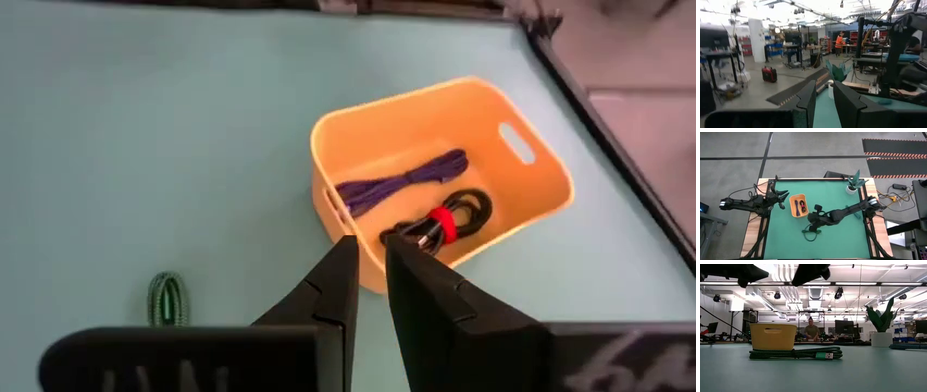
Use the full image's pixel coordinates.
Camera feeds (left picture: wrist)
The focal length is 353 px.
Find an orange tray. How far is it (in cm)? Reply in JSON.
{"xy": [512, 186], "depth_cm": 33.9}
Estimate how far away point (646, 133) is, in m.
1.671
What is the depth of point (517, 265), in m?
0.315
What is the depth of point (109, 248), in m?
0.240
